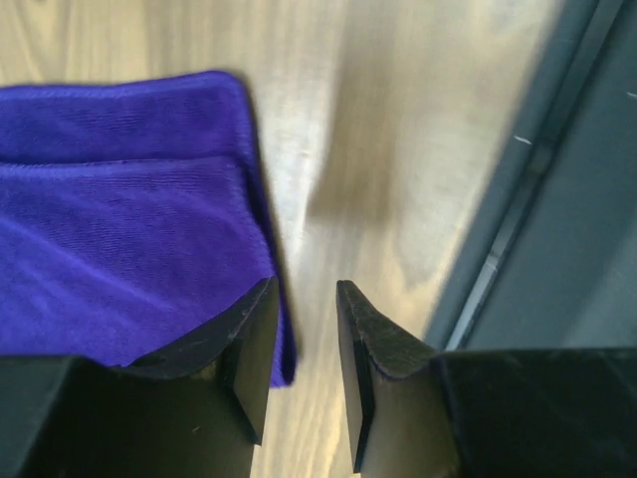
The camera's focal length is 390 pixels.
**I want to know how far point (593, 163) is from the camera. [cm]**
14.6 cm

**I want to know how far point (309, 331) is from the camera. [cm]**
20.6 cm

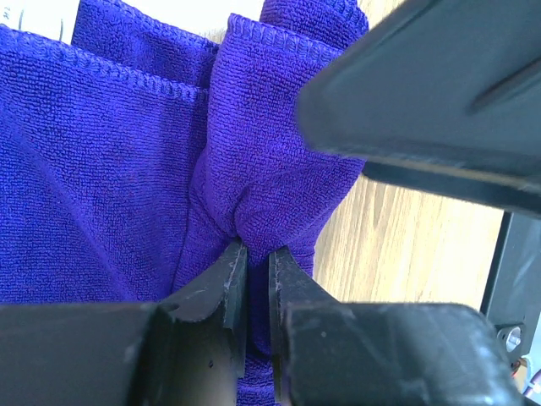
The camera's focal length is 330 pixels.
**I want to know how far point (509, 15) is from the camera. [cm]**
5.6 cm

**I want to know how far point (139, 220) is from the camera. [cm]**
13.6 cm

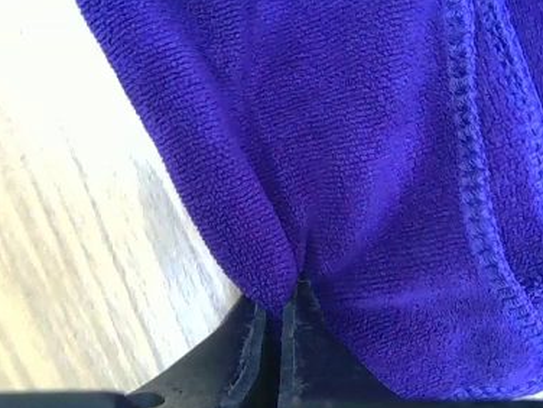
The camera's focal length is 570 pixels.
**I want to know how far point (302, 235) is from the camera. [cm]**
13.8 cm

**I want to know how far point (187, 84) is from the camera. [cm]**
12.4 cm

